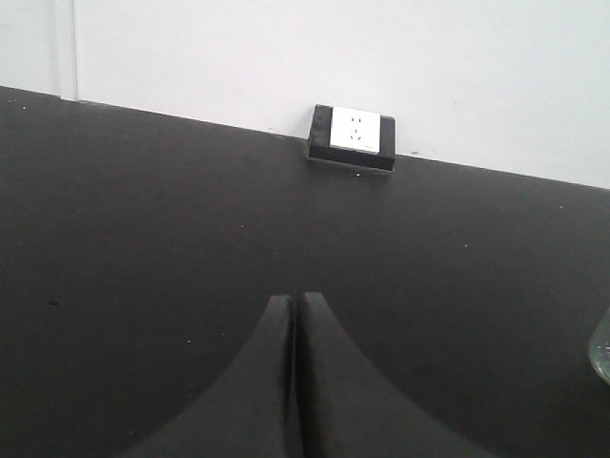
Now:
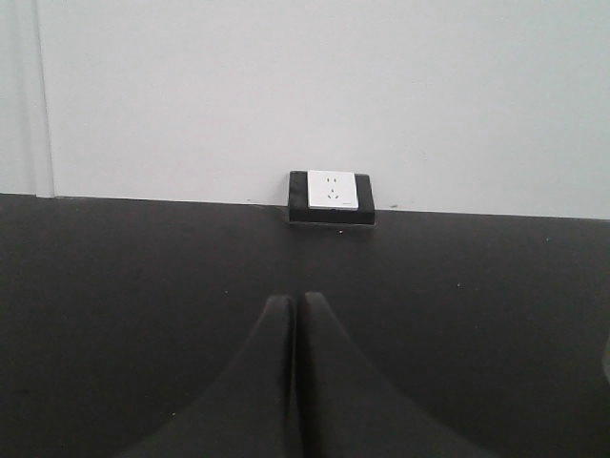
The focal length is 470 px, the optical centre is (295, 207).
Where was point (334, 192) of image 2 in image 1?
[357, 133]
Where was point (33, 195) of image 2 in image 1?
[57, 96]
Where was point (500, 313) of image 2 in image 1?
[501, 280]
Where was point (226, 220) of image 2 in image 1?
[246, 149]
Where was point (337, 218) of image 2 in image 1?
[357, 160]
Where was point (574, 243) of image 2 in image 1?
[586, 215]
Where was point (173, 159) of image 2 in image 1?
[199, 77]
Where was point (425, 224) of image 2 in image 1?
[443, 176]
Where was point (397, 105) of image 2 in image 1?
[437, 48]
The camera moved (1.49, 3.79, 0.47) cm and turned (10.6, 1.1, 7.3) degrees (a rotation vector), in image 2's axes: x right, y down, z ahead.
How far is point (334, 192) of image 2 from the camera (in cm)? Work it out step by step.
Match in image 1: (357, 133)
Lens distortion: small
With the camera's turn undone = (357, 133) rotated by (-10.6, -1.1, -7.3) degrees = (343, 214)
Parallax in y = 214 - 192 = 22 px
Pixels from centre = 214 - 207 = 7 px
Depth = (focal length × move down - pixels from centre × move ahead) / parallax = (470 × 3.79 - 7 × 0.47) / 22 = (1781.3 - 3.29) / 22 = 1778.01 / 22 = 80.8 cm
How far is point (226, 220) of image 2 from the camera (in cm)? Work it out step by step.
Match in image 1: (246, 149)
Lens distortion: small
With the camera's turn undone = (246, 149) rotated by (-10.6, -1.1, -7.3) degrees = (236, 243)
Parallax in y = 243 - 220 = 23 px
Pixels from centre = 243 - 207 = 36 px
Depth = (focal length × move down - pixels from centre × move ahead) / parallax = (470 × 3.79 - 36 × 0.47) / 23 = (1781.3 - 16.92) / 23 = 1764.38 / 23 = 76.7 cm
